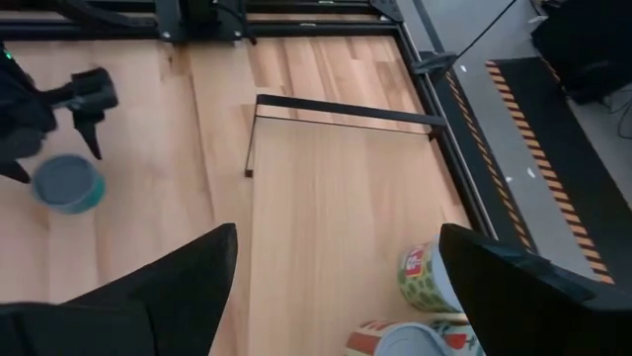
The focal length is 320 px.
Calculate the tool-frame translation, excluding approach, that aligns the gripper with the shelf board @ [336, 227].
1.0 cm to the right and 9.2 cm down

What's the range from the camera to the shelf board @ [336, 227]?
30.0 cm

